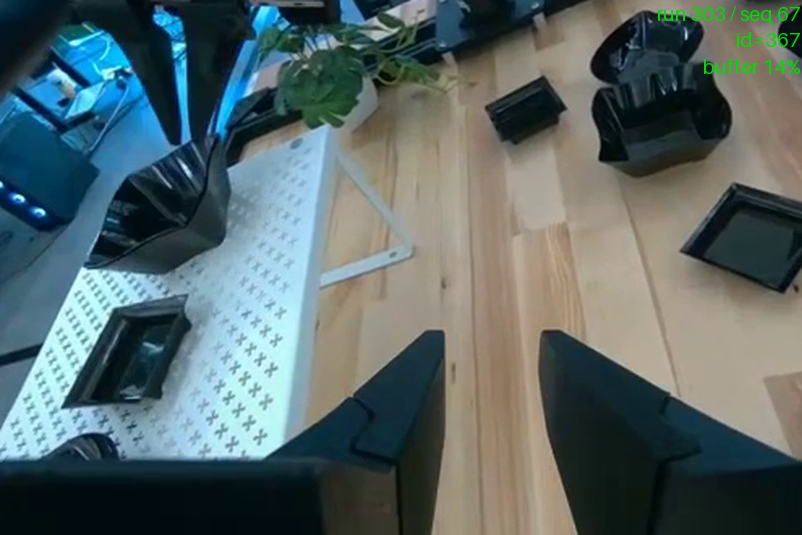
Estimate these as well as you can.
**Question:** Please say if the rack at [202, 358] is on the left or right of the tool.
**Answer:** left

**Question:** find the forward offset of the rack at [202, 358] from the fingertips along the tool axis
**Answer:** about 14.0 cm

